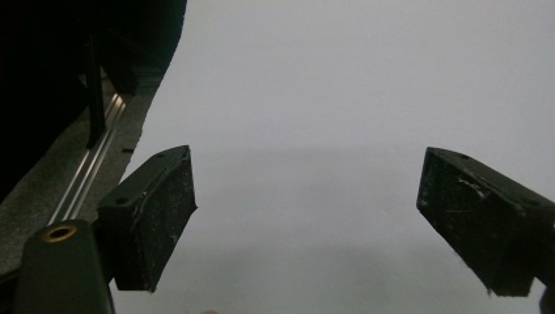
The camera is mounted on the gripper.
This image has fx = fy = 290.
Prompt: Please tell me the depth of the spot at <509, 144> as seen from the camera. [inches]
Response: Approximately 6.4 inches

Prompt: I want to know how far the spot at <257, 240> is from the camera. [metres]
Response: Approximately 0.136 metres

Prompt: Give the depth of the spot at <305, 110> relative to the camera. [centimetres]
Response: Approximately 19.1 centimetres

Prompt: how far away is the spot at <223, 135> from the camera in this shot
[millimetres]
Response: Approximately 179 millimetres

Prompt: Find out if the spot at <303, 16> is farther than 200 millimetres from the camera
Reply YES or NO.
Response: YES

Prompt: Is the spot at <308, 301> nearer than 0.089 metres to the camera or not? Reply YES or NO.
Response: NO

